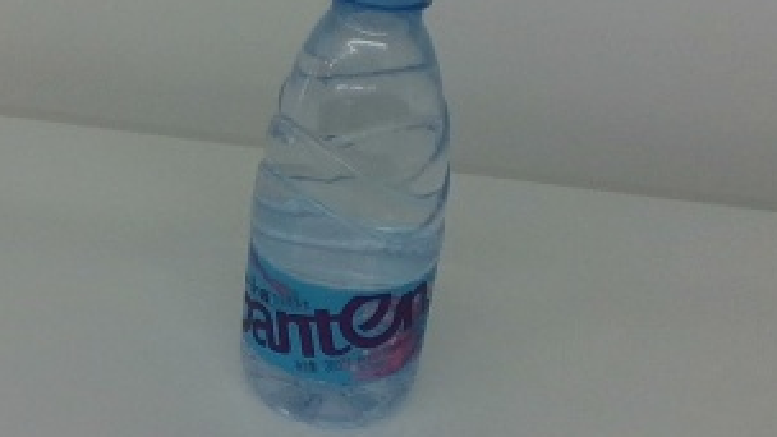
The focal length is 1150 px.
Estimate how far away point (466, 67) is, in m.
0.640
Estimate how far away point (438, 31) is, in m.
0.630
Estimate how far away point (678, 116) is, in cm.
65.4
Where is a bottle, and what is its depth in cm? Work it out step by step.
Location: (353, 167)
Edges: (259, 169), (447, 189)
Apparent span = sqrt((447 - 259)**2 + (189 - 169)**2) = 189 px
Physical span ~ 5.9 cm
Distance = focal length * physical span / apparent span = 1150 * 5.9 / 189 = 35.9 cm
